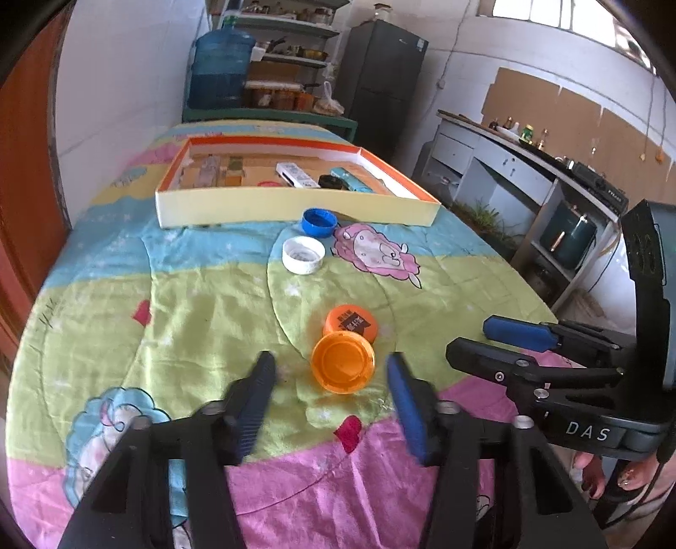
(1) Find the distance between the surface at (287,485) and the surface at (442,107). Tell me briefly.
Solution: That's roughly 255.0 cm.
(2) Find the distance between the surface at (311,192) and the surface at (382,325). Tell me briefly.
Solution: That's roughly 13.0 cm.
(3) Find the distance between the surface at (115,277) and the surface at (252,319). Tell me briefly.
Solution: That's roughly 10.8 cm.
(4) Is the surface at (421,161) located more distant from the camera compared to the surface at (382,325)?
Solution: yes
